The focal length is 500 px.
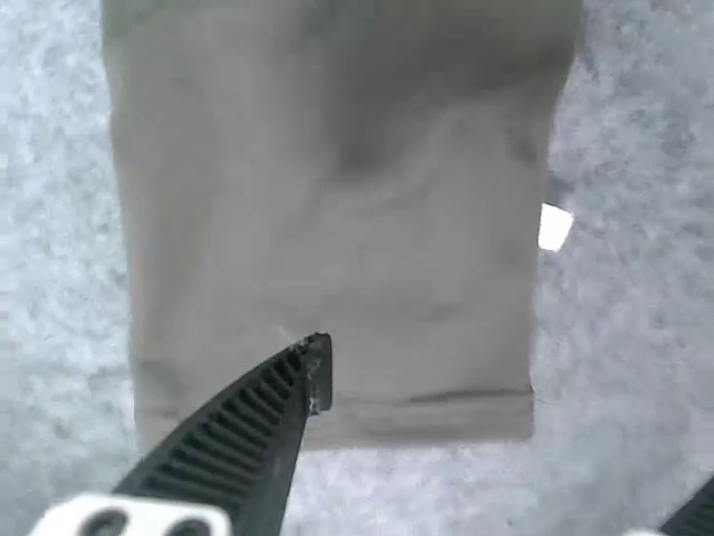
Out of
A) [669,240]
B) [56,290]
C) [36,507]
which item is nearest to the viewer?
[669,240]

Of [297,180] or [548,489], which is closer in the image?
[297,180]

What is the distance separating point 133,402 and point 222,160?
0.12 meters

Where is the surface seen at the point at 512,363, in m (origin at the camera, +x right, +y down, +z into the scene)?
(0.061, 0.040, 0.212)

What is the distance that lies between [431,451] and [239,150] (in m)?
0.16

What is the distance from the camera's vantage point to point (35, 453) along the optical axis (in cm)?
24.9

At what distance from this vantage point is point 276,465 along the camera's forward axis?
0.09m

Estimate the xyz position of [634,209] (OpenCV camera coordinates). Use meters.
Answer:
(0.099, -0.022, 0.187)

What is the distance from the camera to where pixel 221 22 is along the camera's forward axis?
0.581ft

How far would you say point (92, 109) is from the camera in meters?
0.19

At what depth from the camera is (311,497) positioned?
0.807ft

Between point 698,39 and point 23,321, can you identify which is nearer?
point 698,39

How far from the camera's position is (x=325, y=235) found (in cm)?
20.0

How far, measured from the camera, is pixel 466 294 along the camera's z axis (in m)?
0.20

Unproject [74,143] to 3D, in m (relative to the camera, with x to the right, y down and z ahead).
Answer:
(-0.113, -0.048, 0.195)

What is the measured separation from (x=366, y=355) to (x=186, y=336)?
0.08 meters

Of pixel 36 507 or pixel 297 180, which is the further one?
pixel 36 507

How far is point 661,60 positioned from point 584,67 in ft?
0.08

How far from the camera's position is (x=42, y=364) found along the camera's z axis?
231mm

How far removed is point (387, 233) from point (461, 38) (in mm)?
73

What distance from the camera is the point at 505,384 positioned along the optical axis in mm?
216

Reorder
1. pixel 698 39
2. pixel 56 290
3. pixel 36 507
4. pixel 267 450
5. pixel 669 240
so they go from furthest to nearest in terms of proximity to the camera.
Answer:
pixel 36 507 → pixel 56 290 → pixel 669 240 → pixel 698 39 → pixel 267 450

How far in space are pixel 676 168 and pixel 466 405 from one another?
124 mm
